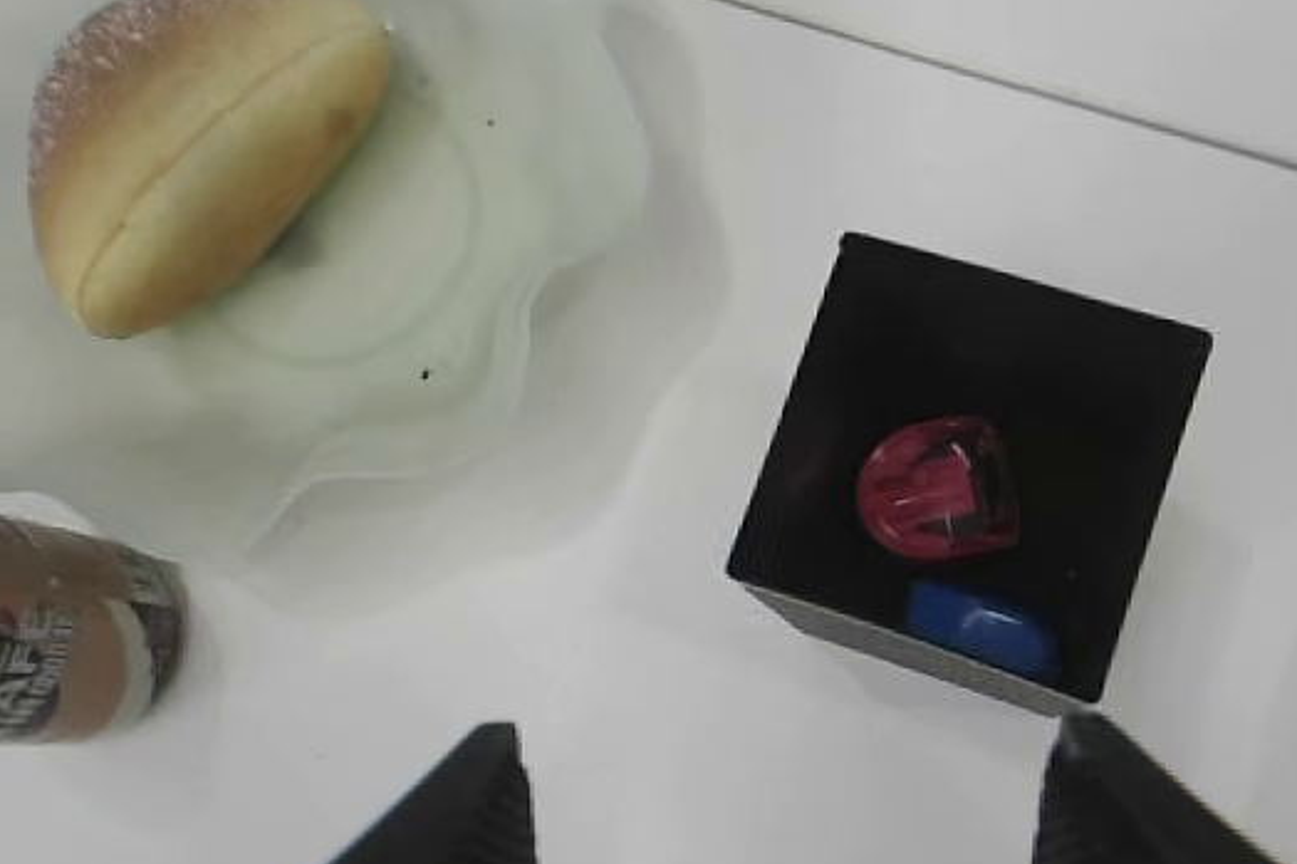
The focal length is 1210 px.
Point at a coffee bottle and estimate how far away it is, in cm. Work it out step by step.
Pixel: (68, 657)
Opposite edges: (90, 533), (90, 736)
Apparent size = 736 - 533 = 203 px
Real size: about 5.5 cm
Depth = focal length * real size / apparent size = 1210 * 5.5 / 203 = 32.8 cm
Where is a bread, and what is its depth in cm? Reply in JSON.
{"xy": [204, 137], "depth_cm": 32.6}
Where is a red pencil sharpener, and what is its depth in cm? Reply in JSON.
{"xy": [934, 486], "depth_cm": 29.6}
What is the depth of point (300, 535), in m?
0.362
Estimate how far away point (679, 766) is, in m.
0.333
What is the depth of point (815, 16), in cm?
37.0
